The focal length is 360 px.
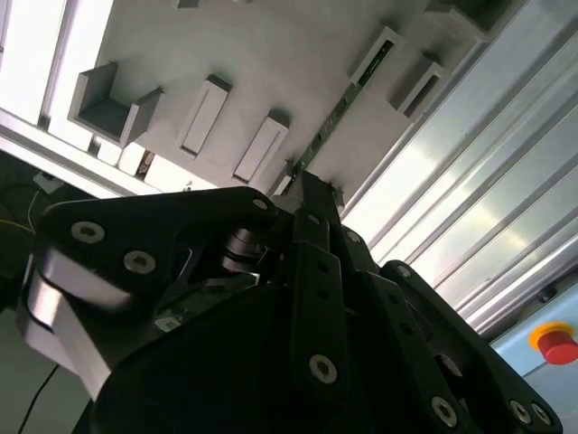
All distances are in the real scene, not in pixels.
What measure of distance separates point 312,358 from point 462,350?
5.6 centimetres

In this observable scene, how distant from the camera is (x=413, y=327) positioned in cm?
8.7

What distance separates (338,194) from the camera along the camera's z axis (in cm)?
27.7

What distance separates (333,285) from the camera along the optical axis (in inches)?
3.57

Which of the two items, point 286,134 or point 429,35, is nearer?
point 429,35

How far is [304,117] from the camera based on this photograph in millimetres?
254

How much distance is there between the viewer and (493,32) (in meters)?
0.19

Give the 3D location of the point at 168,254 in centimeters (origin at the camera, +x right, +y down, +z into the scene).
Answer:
(-2.7, 0.9, 8.0)

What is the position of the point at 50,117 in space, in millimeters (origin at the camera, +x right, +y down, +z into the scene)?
(-183, -75, 273)

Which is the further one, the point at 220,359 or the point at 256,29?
the point at 256,29

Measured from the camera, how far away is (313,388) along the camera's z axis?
2.38 inches

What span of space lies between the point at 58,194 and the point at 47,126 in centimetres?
116.6

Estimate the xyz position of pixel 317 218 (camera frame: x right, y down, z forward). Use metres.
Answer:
(0.011, 0.001, 0.128)

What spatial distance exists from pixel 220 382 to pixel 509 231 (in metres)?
0.32

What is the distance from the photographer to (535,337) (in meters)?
0.32

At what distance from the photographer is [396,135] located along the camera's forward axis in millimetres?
260

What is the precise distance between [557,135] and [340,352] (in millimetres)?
280

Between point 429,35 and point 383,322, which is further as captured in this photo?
point 429,35

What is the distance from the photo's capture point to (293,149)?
26.7 centimetres

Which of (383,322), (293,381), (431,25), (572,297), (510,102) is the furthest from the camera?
(572,297)

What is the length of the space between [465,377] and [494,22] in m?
0.18

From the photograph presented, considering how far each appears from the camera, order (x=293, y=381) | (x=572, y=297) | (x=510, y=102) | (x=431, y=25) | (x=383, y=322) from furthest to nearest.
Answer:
(x=572, y=297) → (x=510, y=102) → (x=431, y=25) → (x=383, y=322) → (x=293, y=381)

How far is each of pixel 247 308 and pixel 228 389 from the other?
0.067 feet
